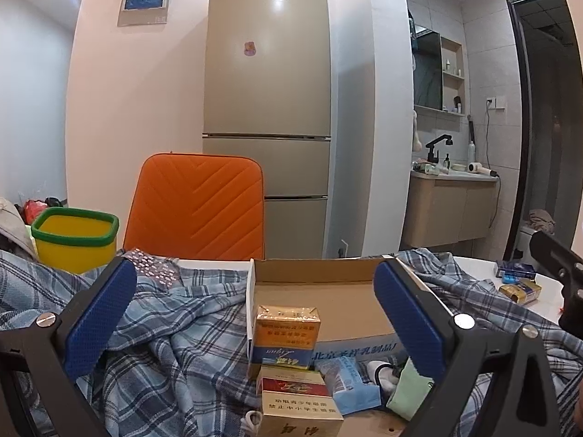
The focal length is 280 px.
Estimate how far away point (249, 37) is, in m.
1.025
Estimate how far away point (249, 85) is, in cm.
105.4
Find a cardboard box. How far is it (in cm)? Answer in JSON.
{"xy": [299, 409], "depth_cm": 14.0}
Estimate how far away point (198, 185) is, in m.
0.706
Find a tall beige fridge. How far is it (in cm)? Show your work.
Position in the image: (268, 49)
Endpoints: (204, 106), (330, 110)
Apparent size = sqrt((330 - 204)^2 + (110 - 106)^2) = 126 px
Physical size: about 50.1 cm
Distance from the camera = focal length * physical size / apparent size = 280 * 50.1 / 126 = 111.3 cm
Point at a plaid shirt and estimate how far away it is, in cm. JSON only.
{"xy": [170, 390], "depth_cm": 19.3}
